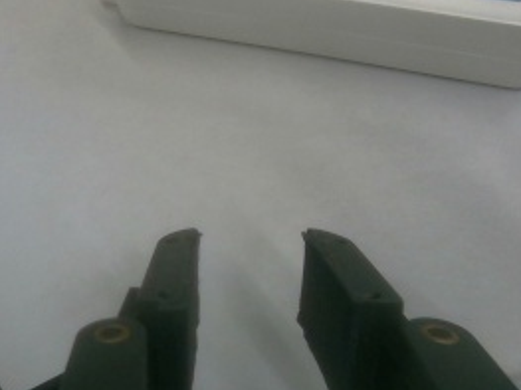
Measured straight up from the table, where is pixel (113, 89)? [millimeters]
roughly 0 millimeters
